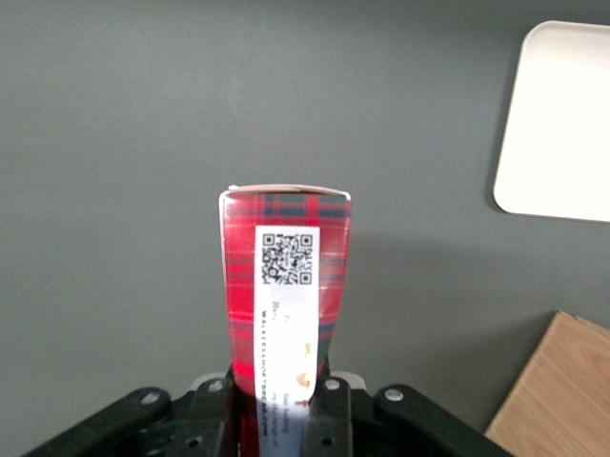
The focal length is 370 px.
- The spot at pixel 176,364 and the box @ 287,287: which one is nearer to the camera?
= box @ 287,287
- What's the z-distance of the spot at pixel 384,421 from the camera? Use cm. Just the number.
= 10.4
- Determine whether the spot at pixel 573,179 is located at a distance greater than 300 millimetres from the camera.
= yep
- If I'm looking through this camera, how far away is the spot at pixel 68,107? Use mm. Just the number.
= 533
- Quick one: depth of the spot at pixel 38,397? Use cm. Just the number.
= 64.4
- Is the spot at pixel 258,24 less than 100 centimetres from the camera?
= yep
